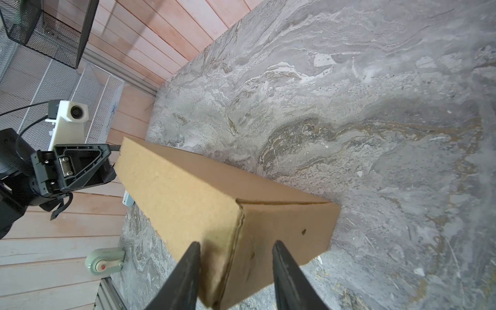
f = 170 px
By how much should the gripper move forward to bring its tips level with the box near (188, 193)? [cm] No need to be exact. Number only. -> 3
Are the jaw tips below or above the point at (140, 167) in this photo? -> below
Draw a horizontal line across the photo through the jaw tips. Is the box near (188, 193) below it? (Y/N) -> N
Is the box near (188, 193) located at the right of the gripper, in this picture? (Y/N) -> N
